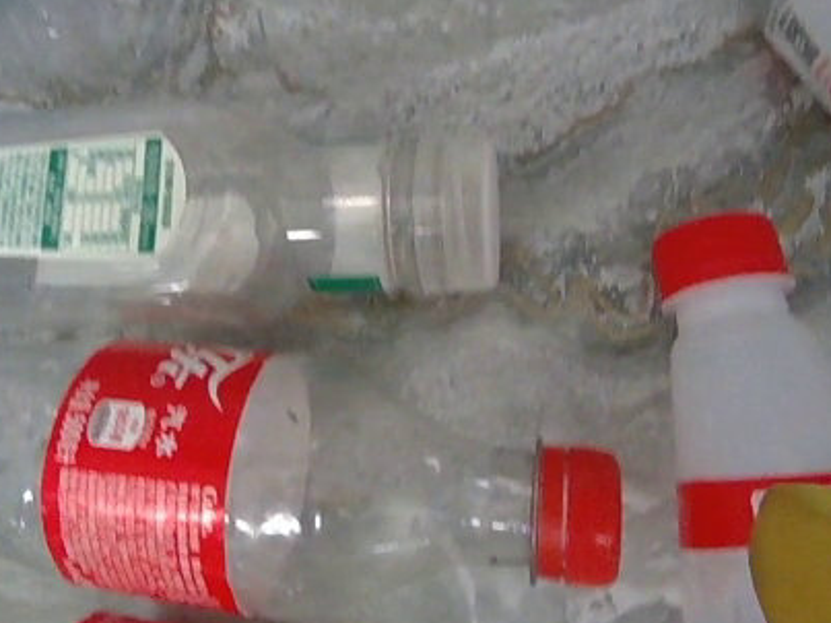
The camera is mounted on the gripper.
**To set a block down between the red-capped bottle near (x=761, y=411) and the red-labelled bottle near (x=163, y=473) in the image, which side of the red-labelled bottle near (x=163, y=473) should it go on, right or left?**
Right.

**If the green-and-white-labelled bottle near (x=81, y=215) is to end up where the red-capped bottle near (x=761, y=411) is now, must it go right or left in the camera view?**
Right.

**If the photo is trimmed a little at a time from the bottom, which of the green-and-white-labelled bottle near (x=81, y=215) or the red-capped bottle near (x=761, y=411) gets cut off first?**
The red-capped bottle.

